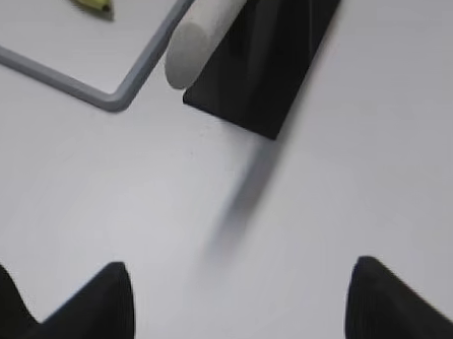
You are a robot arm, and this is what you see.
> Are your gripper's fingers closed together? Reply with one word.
No
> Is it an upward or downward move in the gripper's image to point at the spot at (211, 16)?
up
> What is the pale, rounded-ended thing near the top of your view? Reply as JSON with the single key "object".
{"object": "a pale cylindrical rod or handle-like object"}
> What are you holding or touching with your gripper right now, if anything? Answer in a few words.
Nothing, as far as visible
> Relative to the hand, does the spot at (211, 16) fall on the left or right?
left
